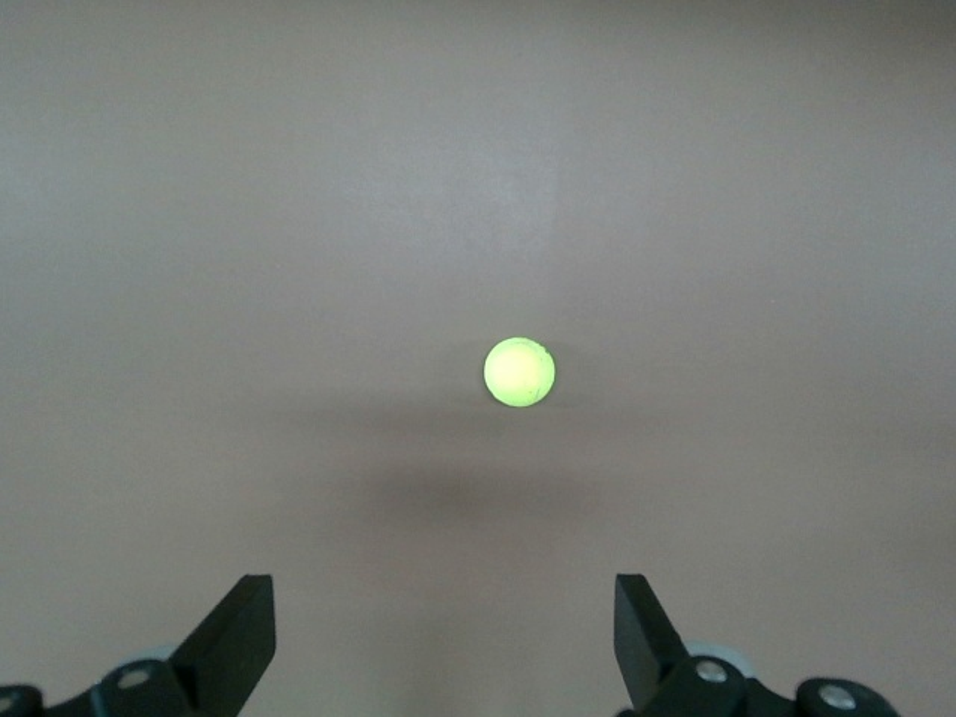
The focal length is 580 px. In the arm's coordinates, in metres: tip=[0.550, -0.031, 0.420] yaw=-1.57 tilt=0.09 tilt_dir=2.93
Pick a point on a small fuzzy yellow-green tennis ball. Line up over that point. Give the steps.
Small fuzzy yellow-green tennis ball: pixel (519, 365)
Spot straight below the gripper: (479, 355)
Gap right in the picture: about 0.037 m
Gap up in the picture: about -0.002 m
Picture right, in the arm's axes = (cos(yaw), sin(yaw)) = (cos(-1.57), sin(-1.57)) = (0.001, -1.000)
Picture up, in the arm's axes = (-sin(yaw), cos(yaw)) = (1.000, 0.001)
Move = gap right * picture right + gap up * picture up = 0.037 * (0.001, -1.000) + (-0.002) * (1.000, 0.001) = (-0.002, -0.037) m
New position = tip + move = (0.550, -0.031) + (-0.002, -0.037) = (0.548, -0.068) m
Distance to move = sqrt((-0.002)^2 + (-0.037)^2) = 0.037 m
Lined up before the move (within 0.02 m)? 0.037 >= 0.02, so no
